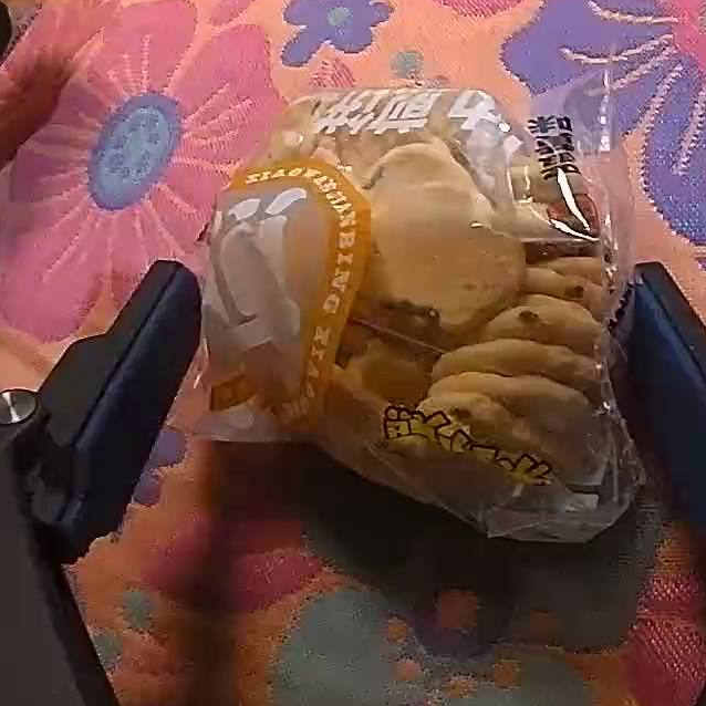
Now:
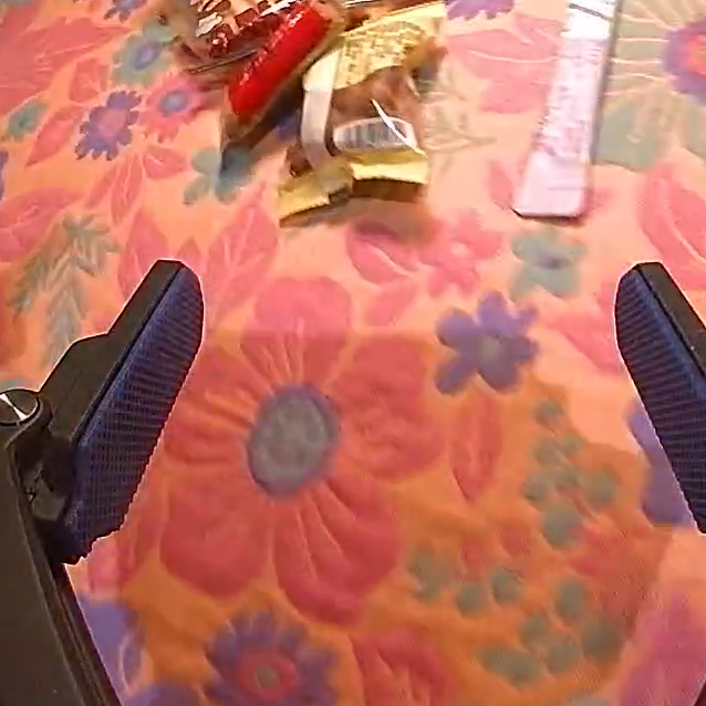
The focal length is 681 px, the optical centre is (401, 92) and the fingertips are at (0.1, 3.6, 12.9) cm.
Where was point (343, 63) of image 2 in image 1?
out of view
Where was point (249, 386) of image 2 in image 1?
[94, 110]
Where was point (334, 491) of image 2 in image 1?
[173, 189]
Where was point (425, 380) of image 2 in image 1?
[271, 58]
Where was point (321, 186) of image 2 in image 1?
out of view
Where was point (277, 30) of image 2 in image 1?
out of view
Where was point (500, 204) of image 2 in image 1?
out of view
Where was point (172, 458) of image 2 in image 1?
[17, 204]
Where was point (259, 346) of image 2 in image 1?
[105, 71]
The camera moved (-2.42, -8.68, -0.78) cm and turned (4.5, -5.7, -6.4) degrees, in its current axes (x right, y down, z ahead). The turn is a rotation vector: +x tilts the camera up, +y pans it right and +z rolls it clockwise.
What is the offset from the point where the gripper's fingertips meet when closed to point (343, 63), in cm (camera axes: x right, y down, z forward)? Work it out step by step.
Same point in image 1: out of view, so can't triangulate
Depth by eye ≈ 26.1 cm
Right of the camera = (x - centre x) · depth / focal length = (343 - 401) · 26.1 / 681 = -2.2 cm
Down from the camera = (y - centre y) · depth / focal length = (63 - 92) · 26.1 / 681 = -1.1 cm
Offset = (right, down, depth) - fingertips = (-2.2, -1.1, 26.1) - (0.1, 3.6, 12.9) = (-2.3, -4.7, 13.2) cm
Would closing now pinch that exact spot? no
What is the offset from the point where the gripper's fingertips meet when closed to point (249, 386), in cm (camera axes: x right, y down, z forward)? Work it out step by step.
Same point in image 1: (94, 110)
Lens distortion: too large to triangulate
Depth by eye ≈ 20.8 cm
Right of the camera ≈ -5.1 cm
Down from the camera ≈ 9.8 cm
Offset = (right, down, depth) - fingertips = (-5.1, 9.8, 20.8) - (0.1, 3.6, 12.9) = (-5.2, 6.2, 7.9) cm
Would closing now pinch that exact spot? no
